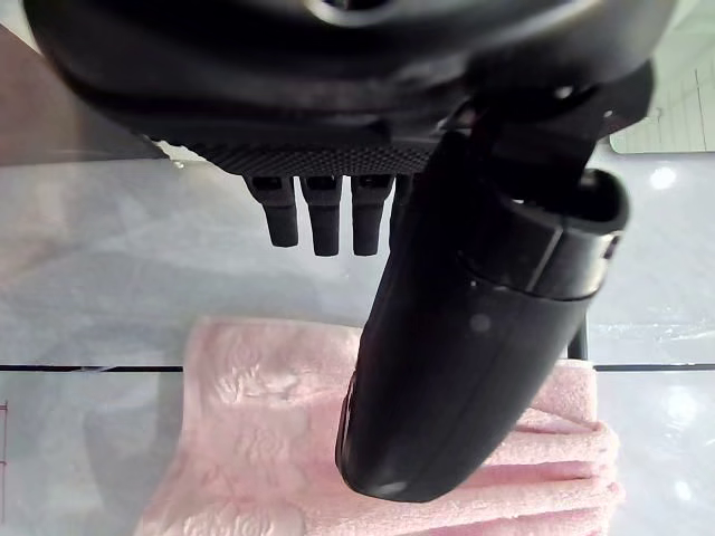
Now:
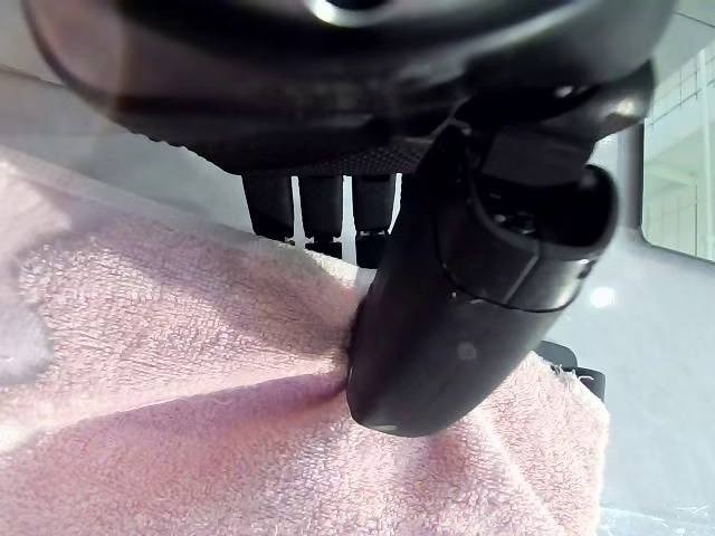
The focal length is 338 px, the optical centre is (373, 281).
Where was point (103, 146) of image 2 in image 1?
hidden
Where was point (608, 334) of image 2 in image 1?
hidden
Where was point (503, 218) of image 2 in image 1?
on the gripper
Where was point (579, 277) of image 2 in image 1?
on the gripper
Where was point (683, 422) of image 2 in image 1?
[658, 274]
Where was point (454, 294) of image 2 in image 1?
on the gripper
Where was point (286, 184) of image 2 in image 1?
on the gripper
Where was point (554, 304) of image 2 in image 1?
on the gripper
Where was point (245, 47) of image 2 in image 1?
on the gripper
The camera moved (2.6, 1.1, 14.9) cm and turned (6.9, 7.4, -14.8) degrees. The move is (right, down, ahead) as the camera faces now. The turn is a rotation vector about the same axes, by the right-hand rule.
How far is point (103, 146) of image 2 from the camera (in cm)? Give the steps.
In image 1: hidden, so can't triangulate
Depth ≈ 18.9 cm
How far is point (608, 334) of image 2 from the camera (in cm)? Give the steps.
In image 1: hidden, so can't triangulate
Depth ≈ 22.3 cm
